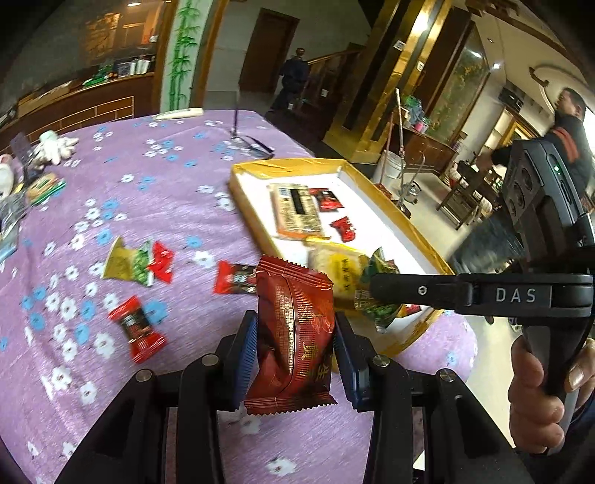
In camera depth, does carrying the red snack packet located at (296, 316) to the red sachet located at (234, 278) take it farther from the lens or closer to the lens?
farther

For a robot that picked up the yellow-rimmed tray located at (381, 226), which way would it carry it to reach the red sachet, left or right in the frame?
left

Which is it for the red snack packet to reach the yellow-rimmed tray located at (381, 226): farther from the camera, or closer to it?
farther

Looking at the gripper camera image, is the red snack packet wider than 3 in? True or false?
false

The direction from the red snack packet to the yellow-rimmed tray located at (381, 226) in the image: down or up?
up

